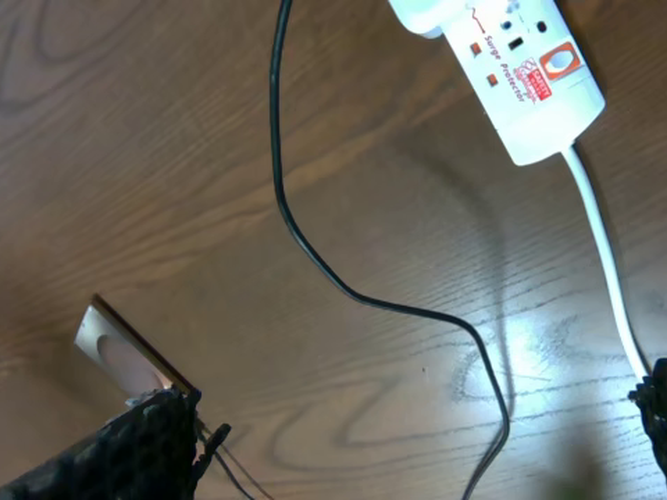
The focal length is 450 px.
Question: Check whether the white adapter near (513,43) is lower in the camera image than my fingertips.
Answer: No.

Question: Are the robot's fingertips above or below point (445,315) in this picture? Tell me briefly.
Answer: In the picture, the robot's fingertips are below point (445,315).

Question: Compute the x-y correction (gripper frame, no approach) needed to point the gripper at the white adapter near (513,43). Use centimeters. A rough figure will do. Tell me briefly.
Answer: You'd move 7 centimeters to the right and 7 centimeters up.

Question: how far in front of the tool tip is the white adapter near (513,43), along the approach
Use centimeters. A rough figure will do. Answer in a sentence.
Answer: The approach depth from the fingertips to the white adapter near (513,43) is about 24 centimeters.

